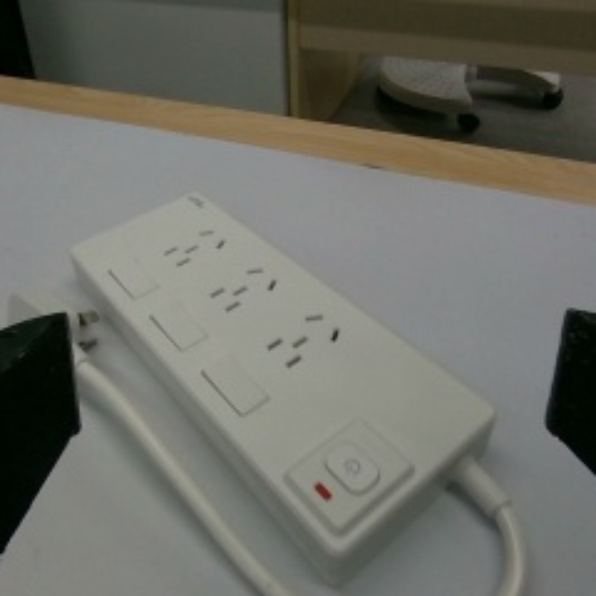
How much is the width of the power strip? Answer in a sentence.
I'd say 3.4 in.
